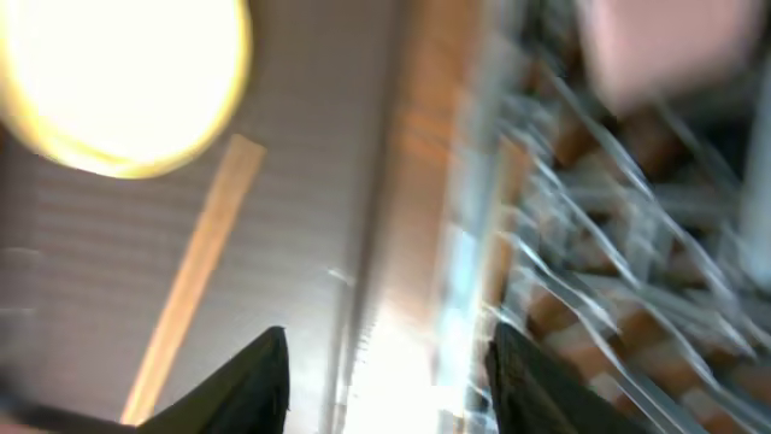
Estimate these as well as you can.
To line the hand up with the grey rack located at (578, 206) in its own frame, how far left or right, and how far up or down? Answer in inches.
right by 4.7, down by 0.9

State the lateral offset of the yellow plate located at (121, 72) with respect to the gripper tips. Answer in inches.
left by 7.7

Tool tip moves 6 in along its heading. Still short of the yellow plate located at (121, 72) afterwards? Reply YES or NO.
YES.

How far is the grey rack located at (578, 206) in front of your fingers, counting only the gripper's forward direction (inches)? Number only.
5.9

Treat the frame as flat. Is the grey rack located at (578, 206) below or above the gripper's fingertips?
Above.

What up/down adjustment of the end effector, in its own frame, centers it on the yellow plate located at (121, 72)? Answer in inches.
up by 1.9

